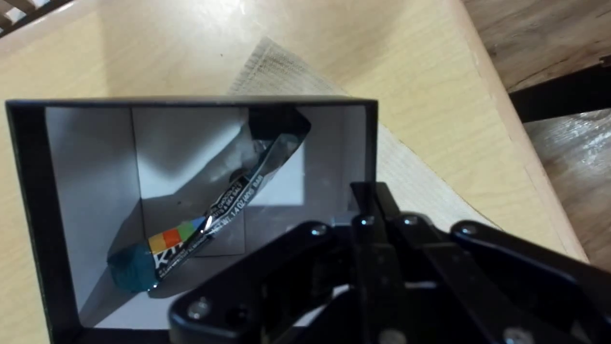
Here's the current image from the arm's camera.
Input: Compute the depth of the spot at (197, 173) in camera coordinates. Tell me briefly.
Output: It's about 0.256 meters away.
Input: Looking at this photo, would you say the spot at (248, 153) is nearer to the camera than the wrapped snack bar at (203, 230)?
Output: no
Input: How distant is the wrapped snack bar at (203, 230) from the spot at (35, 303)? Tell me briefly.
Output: 0.306 meters
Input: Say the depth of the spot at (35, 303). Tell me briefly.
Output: Depth: 0.379 meters.
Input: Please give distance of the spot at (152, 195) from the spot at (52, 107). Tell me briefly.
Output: Around 0.102 meters.
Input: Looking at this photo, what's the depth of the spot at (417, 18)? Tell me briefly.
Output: About 0.368 meters from the camera.
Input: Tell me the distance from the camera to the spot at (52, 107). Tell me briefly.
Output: Around 0.167 meters.
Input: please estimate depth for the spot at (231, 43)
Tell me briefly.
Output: Roughly 0.369 meters.
